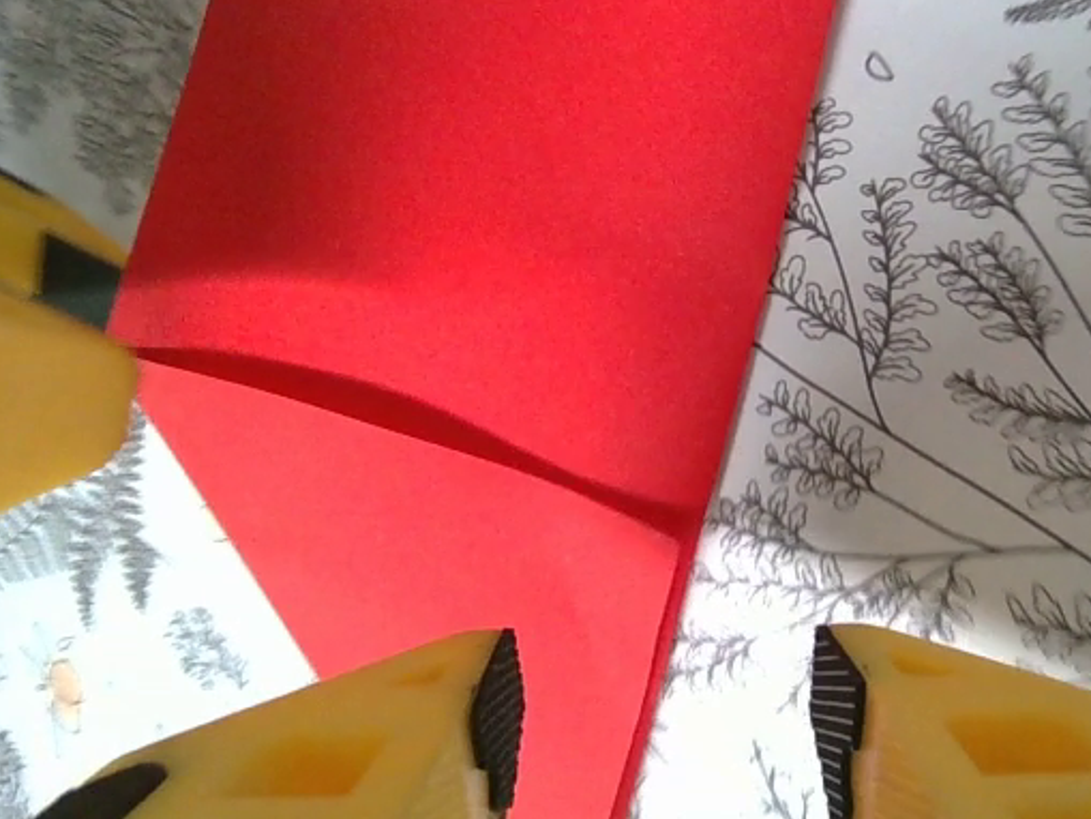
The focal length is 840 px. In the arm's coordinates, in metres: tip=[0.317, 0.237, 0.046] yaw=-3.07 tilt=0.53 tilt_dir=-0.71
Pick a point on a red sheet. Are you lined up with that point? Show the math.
Red sheet: pixel (468, 206)
Where the gripper would land: (748, 576)
Error right in the picture ≈ -0.043 m
Error up in the picture ≈ 0.055 m
Picture right, in the arm's axes = (cos(yaw), sin(yaw)) = (cos(-3.07), sin(-3.07)) = (-0.997, -0.072)
Picture up, in the arm's axes = (-sin(yaw), cos(yaw)) = (0.072, -0.997)
Move = error right · picture right + error up · picture up = -0.043 · (-0.997, -0.072) + 0.055 · (0.072, -0.997) = (0.047, -0.052) m
Goal = tip + move = (0.317, 0.237) + (0.047, -0.052) = (0.364, 0.185) m
Distance to move = √(0.047² + (-0.052)²) = 0.070 m
Lined up (within 0.02 m)? 0.070 ≥ 0.02, so no
